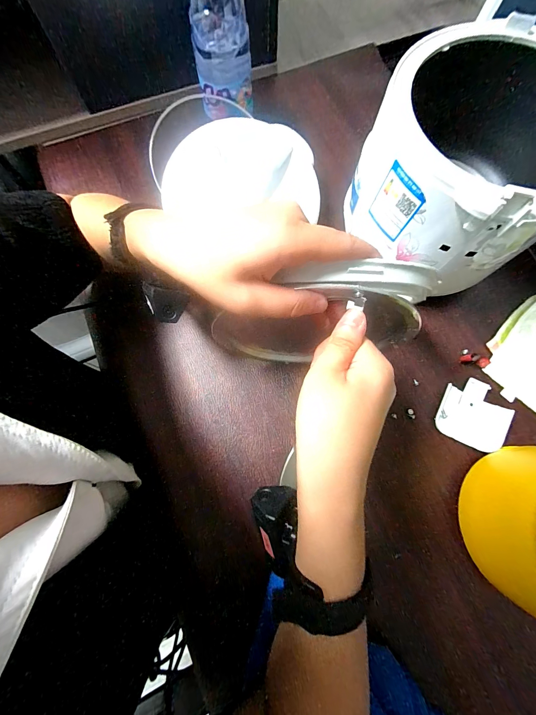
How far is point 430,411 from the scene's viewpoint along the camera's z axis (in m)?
0.36

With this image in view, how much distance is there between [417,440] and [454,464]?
0.150 feet

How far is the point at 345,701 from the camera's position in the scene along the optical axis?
8.85 inches

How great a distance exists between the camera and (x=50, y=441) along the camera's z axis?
0.572ft

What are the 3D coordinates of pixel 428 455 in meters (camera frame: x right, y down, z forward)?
(0.190, 0.116, 0.346)

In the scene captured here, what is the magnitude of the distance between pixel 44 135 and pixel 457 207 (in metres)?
0.58

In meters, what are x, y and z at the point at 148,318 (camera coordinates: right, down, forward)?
(-0.153, -0.050, 0.376)

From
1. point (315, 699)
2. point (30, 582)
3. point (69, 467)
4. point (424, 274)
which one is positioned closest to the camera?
point (30, 582)

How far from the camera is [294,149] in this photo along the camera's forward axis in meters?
0.38

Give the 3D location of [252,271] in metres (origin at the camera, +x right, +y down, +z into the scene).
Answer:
(-0.009, -0.051, 0.172)

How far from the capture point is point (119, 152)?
498 mm

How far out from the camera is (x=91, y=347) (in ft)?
1.60

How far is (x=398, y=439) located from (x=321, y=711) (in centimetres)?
24.7

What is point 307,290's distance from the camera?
0.19 m

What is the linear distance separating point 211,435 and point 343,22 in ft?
2.85

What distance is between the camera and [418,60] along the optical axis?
26.2 cm

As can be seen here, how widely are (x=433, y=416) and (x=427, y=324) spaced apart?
0.398ft

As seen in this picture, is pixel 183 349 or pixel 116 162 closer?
pixel 183 349

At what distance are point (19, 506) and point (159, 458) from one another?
7.49 inches

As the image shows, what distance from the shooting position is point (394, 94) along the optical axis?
10.35 inches

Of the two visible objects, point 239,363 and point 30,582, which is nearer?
point 30,582

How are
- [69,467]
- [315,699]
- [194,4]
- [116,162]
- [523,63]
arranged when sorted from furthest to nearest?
[116,162], [194,4], [523,63], [315,699], [69,467]

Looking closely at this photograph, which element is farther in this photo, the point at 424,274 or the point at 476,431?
the point at 476,431
